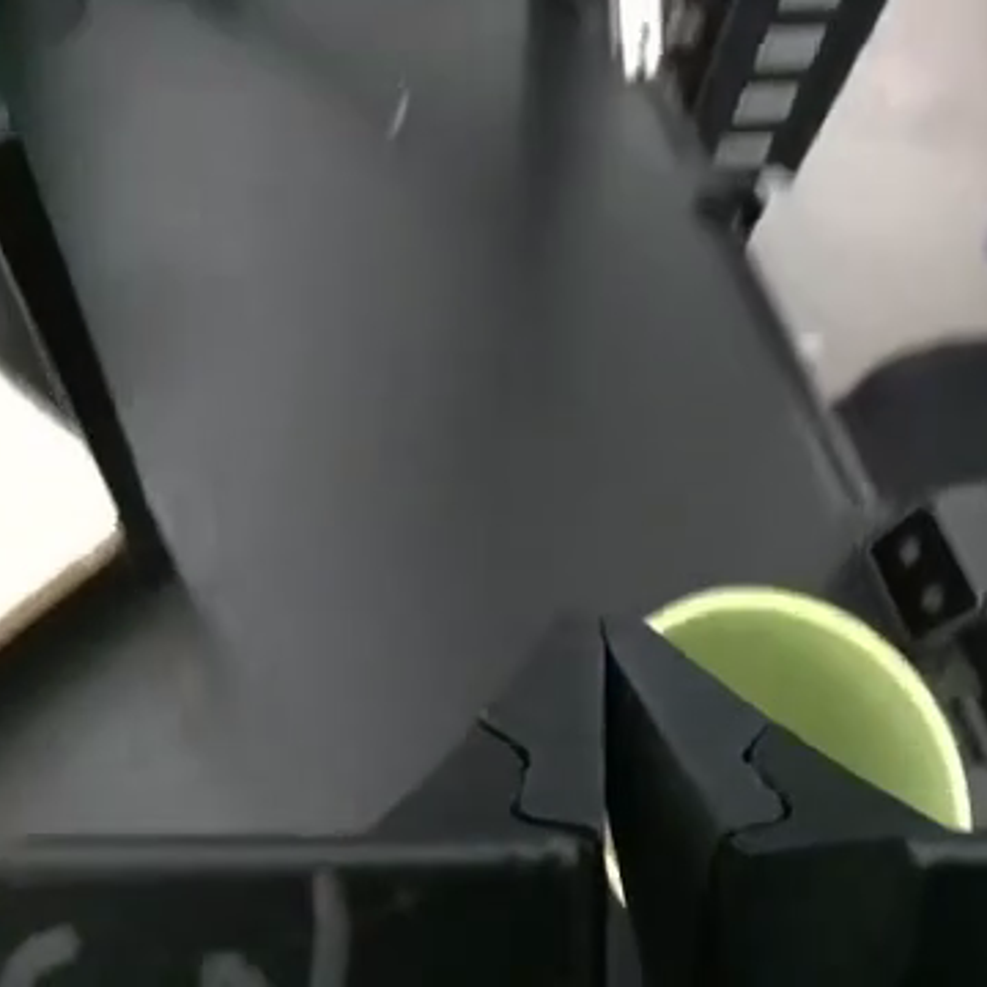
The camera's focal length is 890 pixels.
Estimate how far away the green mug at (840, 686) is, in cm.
20.0
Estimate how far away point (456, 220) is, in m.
0.409
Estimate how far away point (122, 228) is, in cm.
37.9
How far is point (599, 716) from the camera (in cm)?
7.6
